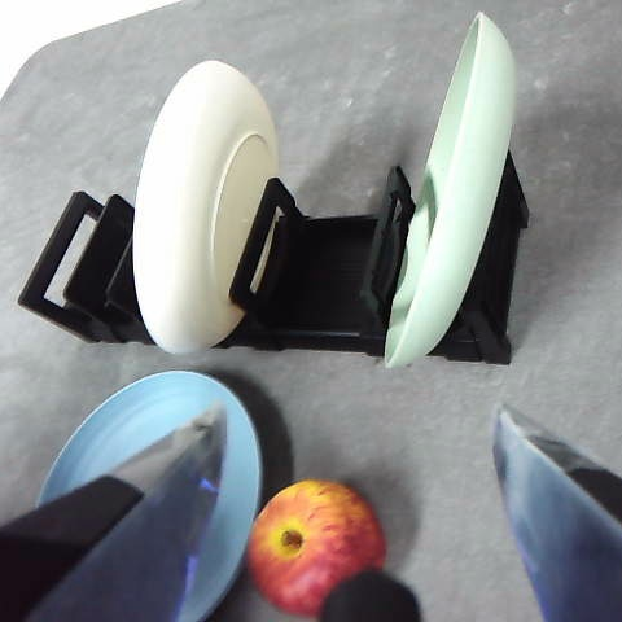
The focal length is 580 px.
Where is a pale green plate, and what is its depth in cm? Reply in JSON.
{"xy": [455, 195], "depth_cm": 25.0}
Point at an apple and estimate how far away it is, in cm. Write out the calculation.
Pixel: (316, 544)
Edge pixels: (255, 583), (366, 502)
Size in pixels = √((366 − 255)² + (583 − 502)²) = 137 px
Real size ≈ 7.2 cm
Depth = focal length × real size ÷ size in pixels = 580 × 7.2 ÷ 137 = 30.5 cm
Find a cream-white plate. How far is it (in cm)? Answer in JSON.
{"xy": [202, 201], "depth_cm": 33.2}
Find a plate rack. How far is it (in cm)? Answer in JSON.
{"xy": [325, 279], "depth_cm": 46.4}
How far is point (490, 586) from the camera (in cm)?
32.0
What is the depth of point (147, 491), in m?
0.078
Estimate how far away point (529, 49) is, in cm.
49.4
